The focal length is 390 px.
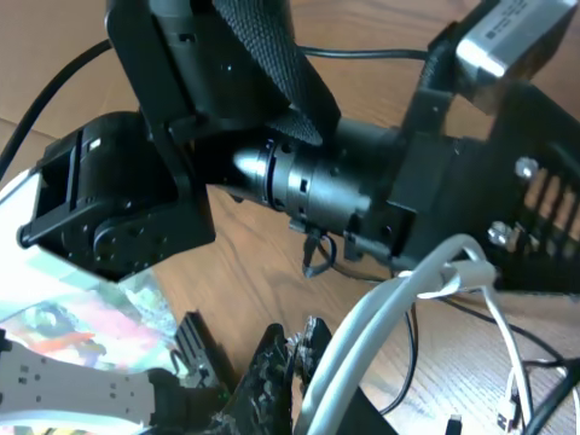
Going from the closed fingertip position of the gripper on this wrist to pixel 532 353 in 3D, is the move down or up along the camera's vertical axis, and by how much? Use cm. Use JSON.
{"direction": "down", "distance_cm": 8.2}

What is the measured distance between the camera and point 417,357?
40.8 cm

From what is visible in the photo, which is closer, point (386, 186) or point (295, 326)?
point (386, 186)

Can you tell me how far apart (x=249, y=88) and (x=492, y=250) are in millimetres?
107

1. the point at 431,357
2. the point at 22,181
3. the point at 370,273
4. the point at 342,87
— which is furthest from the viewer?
the point at 342,87

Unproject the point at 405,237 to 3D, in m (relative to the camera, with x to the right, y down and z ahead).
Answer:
(0.041, 0.007, 0.138)

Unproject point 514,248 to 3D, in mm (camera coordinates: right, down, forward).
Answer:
(70, 10, 122)

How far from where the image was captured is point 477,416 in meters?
0.352

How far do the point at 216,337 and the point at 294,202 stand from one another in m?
0.554

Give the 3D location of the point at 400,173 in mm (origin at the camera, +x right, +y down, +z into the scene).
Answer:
(40, -16, 142)

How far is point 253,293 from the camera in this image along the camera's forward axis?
0.636 metres

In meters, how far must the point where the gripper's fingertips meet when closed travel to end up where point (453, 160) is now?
0.084

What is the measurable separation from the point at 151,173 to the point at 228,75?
6.1 cm

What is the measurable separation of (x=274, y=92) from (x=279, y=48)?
0.020 metres

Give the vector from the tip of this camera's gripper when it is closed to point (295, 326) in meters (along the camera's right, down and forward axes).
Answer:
(0.008, 0.118, 0.452)

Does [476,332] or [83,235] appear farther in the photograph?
[476,332]

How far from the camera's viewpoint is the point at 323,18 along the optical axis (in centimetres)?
70.4

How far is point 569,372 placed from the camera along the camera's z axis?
303 mm

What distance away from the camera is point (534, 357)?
33.4 centimetres

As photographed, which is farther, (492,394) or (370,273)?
(370,273)

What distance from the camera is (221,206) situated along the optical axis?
78.3cm

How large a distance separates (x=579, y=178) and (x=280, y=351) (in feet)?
0.342

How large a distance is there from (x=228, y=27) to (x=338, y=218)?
8.6cm

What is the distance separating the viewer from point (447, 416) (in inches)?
14.59

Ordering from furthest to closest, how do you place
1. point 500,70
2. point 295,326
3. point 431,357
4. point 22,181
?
1. point 295,326
2. point 431,357
3. point 22,181
4. point 500,70

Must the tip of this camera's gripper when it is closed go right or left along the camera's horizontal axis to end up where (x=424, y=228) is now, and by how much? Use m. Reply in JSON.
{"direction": "right", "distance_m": 0.046}

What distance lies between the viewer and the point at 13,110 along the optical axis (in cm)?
77.5
